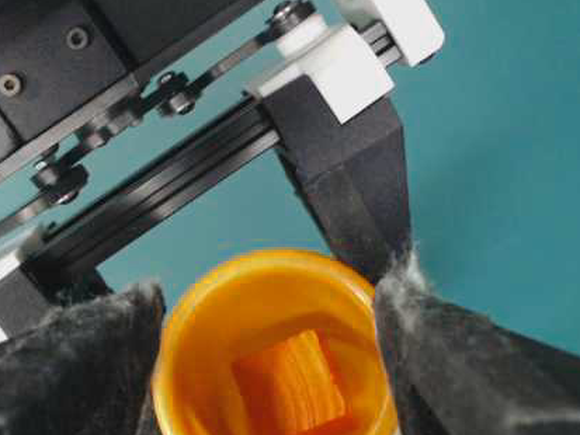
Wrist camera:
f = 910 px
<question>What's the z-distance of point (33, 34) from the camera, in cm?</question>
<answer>Around 16.0 cm.</answer>
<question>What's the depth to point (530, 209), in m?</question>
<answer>Around 0.326 m.</answer>
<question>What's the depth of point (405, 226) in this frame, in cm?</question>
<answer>Around 18.9 cm.</answer>
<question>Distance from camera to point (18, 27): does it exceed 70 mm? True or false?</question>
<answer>True.</answer>
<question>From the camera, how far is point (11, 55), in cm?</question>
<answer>Around 16.1 cm.</answer>
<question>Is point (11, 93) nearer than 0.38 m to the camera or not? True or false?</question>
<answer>True.</answer>
